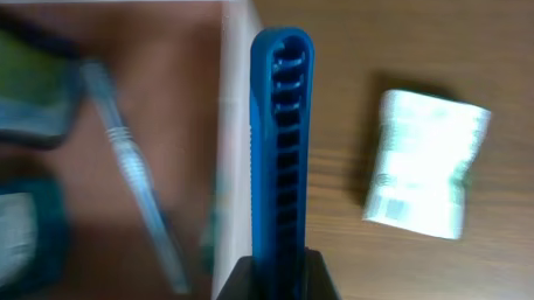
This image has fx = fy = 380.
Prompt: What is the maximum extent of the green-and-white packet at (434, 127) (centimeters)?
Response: 8.2 centimeters

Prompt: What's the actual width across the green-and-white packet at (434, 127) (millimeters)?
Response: 53 millimeters

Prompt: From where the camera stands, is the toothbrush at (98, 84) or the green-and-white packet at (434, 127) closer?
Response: the green-and-white packet

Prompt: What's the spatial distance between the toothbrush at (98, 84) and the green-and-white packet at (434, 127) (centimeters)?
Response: 24.5 centimeters

